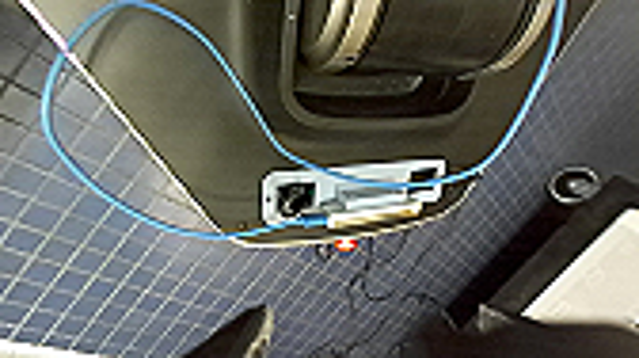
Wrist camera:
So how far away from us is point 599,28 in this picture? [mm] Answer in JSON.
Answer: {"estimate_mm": 900}
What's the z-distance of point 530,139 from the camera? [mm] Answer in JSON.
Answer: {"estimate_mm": 1005}
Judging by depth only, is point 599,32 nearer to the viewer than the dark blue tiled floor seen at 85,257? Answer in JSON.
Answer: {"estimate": false}
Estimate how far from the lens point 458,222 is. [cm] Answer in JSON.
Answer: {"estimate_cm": 105.0}
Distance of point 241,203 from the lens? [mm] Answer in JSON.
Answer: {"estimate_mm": 313}
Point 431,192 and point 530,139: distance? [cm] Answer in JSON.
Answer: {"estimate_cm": 79.8}
